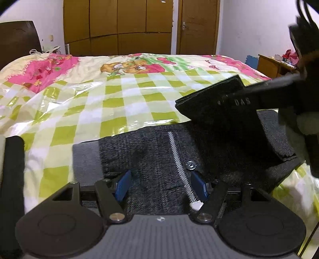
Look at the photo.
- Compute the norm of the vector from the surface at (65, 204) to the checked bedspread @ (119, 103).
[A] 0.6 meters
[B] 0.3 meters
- [B] 0.3 meters
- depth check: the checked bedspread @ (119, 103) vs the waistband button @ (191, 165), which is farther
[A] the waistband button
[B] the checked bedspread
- [B] the checked bedspread
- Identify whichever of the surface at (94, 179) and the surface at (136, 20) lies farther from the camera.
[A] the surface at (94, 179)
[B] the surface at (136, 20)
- [B] the surface at (136, 20)
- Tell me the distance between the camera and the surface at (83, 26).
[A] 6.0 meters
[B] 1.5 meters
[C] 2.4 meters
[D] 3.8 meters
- [B] 1.5 meters
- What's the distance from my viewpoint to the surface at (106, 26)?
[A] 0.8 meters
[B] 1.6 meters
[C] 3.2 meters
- [B] 1.6 meters
